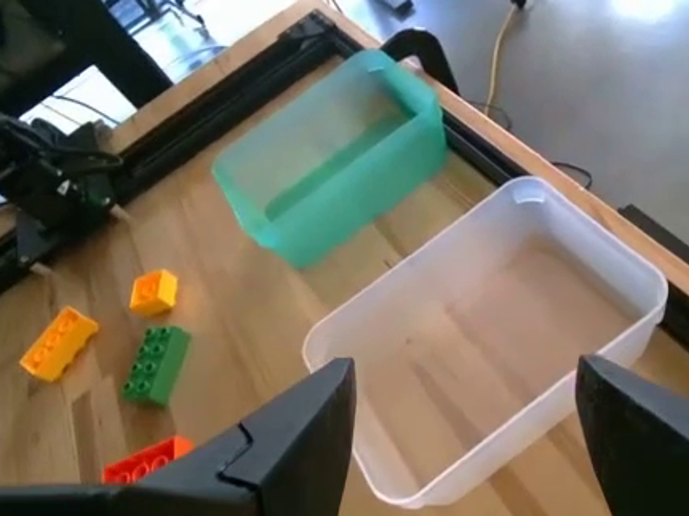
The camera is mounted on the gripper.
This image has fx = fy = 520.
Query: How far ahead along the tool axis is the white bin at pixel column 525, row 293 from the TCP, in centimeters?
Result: 24.2 cm
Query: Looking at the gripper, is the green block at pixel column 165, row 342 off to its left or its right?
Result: Left
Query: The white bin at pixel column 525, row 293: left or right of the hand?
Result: Right
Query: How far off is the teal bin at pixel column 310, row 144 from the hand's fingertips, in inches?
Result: 17.3 in
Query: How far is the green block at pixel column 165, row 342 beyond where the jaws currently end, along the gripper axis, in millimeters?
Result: 289 mm
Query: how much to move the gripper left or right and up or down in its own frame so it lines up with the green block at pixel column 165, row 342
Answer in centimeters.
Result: Left: 22.4 cm, down: 13.7 cm
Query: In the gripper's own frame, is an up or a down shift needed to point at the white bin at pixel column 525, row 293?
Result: Down
